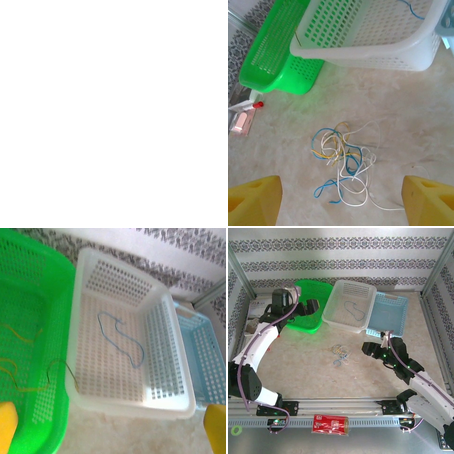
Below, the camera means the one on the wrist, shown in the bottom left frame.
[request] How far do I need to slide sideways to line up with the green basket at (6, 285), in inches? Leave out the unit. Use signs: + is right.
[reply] -8.3
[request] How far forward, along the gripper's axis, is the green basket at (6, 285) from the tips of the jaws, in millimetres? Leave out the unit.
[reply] 325
